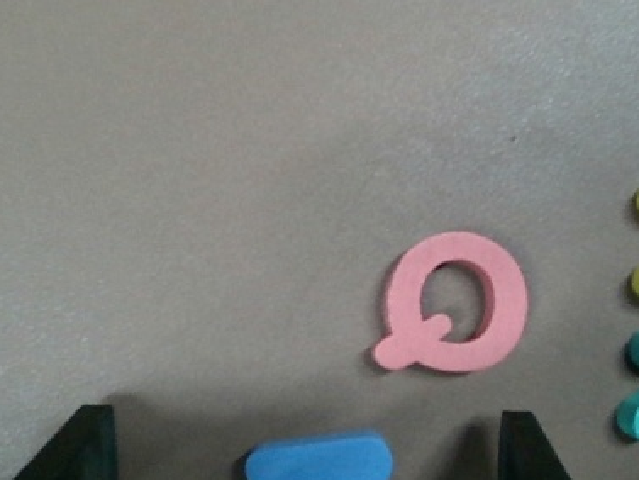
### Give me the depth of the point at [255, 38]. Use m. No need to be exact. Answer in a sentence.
It's 0.16 meters away.

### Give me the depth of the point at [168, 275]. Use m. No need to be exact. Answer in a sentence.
It's 0.15 meters away.

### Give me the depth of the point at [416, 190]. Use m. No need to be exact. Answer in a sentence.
It's 0.16 meters away.

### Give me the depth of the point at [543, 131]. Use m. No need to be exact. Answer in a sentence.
It's 0.16 meters away.

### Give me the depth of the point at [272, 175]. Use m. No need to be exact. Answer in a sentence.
It's 0.16 meters away.

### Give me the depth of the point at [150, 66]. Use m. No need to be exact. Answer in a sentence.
It's 0.16 meters away.

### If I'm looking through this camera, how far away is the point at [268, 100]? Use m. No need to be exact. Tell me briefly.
About 0.16 meters from the camera.

